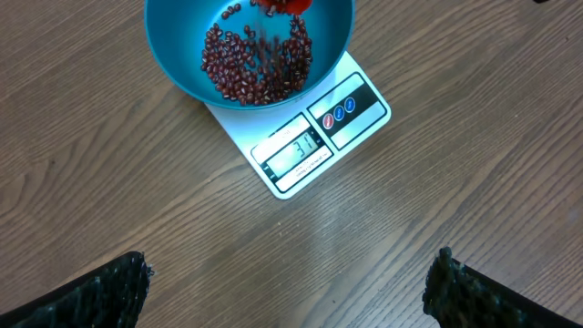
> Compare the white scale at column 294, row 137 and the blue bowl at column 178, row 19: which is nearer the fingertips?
the white scale
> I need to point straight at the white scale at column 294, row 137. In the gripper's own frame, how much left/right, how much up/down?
0.1 inches to the right / 1.4 inches down
